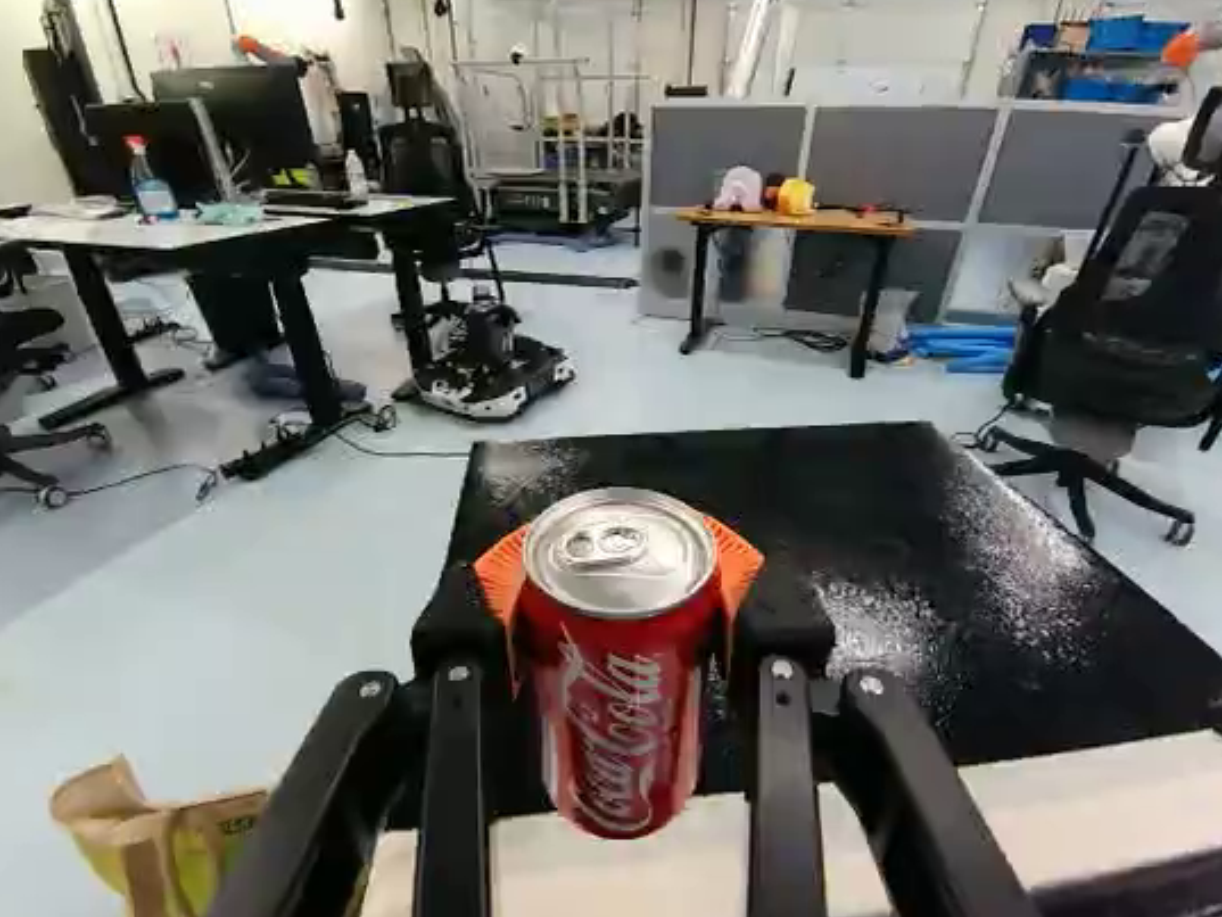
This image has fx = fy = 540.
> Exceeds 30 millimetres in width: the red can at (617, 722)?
Yes
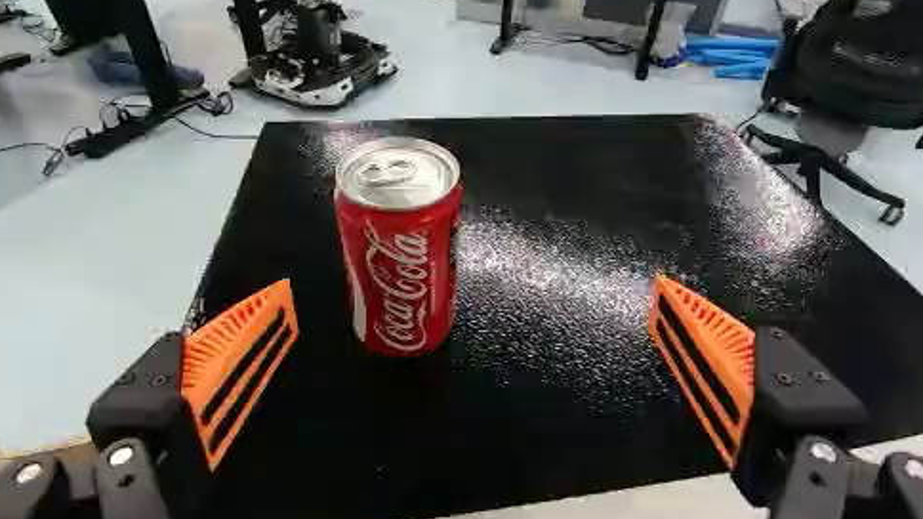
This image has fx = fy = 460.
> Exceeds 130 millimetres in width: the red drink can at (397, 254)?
No
